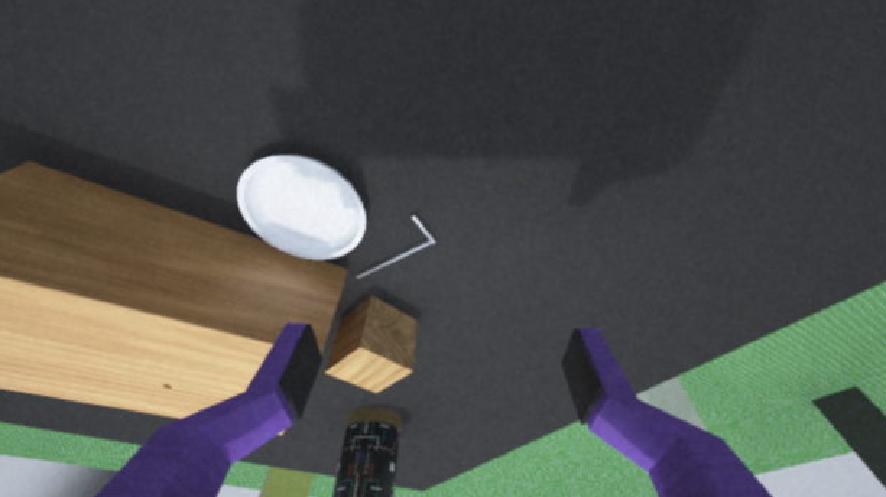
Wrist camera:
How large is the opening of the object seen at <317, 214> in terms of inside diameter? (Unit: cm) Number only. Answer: 6.0
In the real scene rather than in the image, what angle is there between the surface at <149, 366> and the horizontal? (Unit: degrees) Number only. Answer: 0
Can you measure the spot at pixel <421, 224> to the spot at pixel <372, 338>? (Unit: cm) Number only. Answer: 8.4
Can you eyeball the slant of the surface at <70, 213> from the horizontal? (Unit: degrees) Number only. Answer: 90
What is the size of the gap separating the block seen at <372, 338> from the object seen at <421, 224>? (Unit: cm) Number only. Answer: 2.0
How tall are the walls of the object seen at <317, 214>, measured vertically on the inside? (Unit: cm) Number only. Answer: 0.8
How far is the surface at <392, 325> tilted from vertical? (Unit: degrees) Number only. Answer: 0
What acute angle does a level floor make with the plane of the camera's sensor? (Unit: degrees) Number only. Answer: 40
